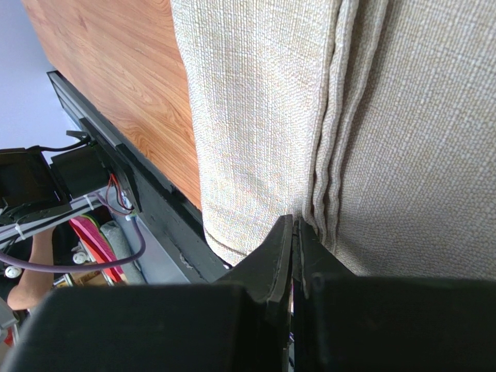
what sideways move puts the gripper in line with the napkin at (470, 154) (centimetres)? 4.4cm right or so.
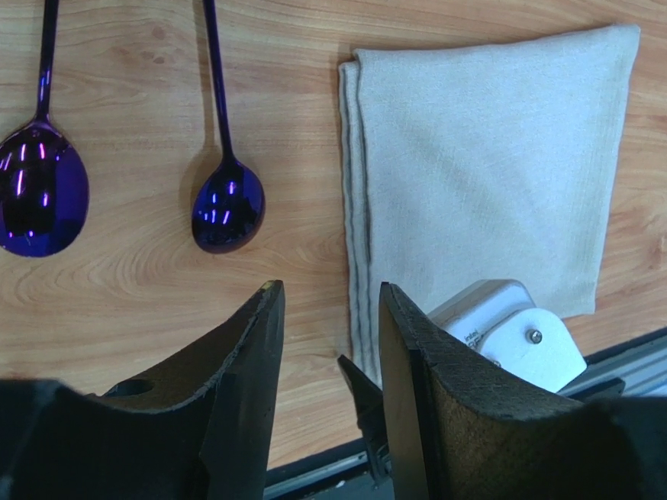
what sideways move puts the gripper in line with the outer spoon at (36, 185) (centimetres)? 11.6cm left or so.
